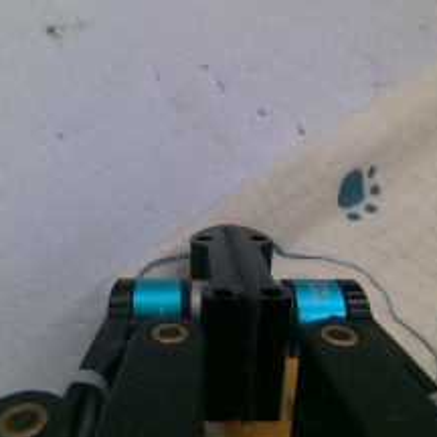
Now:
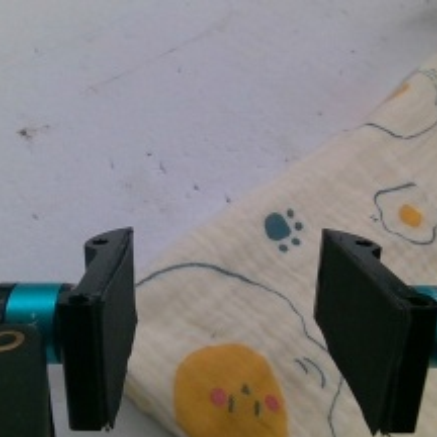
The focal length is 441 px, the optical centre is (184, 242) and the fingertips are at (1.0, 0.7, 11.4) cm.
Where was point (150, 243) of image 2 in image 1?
[204, 181]
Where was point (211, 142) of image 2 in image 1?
[283, 56]
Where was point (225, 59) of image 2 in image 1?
out of view
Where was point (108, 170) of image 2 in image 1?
[153, 84]
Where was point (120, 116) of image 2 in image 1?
[171, 16]
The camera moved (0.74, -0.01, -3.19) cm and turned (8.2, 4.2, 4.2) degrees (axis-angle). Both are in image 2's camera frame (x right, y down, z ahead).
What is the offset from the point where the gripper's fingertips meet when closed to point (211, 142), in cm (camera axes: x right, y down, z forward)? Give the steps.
Match in image 1: (283, 56)
Lens distortion: small
Without the rotation = (283, 56) rotated by (-8.2, -4.2, -4.2) degrees = (235, 123)
Disparity in x = 235 - 211 = 24 px
Pixels from centre = 235 - 184 = 51 px
Depth = (focal length · move right - pixels from centre · move ahead) / disparity = (441 · 0.74 - 51 · (-3.19)) / 24 = (326.34 - (-162.69)) / 24 = 489.03 / 24 = 20.4 cm
Right of the camera = (x - centre x) · depth / focal length = (211 - 184) · 20.4 / 441 = 1.2 cm
Down from the camera = (y - centre y) · depth / focal length = (142 - 242) · 20.4 / 441 = -4.6 cm
From the fingertips = (right, down, depth) - fingertips = (1.2, -4.6, 20.4) - (1.0, 0.7, 11.4) = (0.2, -5.3, 9.0) cm
Between the fingers? no
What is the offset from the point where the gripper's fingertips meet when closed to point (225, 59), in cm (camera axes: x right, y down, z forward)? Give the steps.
Match in image 1: out of view, so can't triangulate
Depth ≈ 23.4 cm
Right of the camera = (x - centre x) · depth / focal length = (225 - 184) · 23.4 / 441 = 2.2 cm
Down from the camera = (y - centre y) · depth / focal length = (59 - 242) · 23.4 / 441 = -9.7 cm
From the fingertips = (right, down, depth) - fingertips = (2.2, -9.7, 23.4) - (1.0, 0.7, 11.4) = (1.2, -10.4, 12.0) cm
Between the fingers? no
